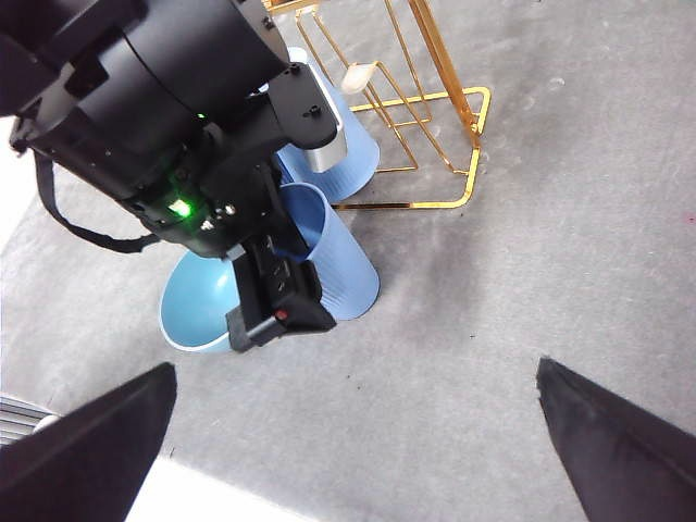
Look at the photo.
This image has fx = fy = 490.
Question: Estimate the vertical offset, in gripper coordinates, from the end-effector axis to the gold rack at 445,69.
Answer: Up 72 mm.

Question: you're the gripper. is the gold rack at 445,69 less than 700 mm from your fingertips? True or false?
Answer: True.

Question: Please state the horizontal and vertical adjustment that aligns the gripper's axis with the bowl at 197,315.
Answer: Left 153 mm, down 149 mm.

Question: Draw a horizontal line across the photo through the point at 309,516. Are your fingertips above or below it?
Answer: Above.

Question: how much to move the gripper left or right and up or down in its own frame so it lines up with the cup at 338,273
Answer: Left 13 mm, down 64 mm.

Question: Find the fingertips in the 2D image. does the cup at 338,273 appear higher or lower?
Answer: Higher.

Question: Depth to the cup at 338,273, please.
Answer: 350 mm.

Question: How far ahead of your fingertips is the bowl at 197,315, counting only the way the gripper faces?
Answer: 316 mm.

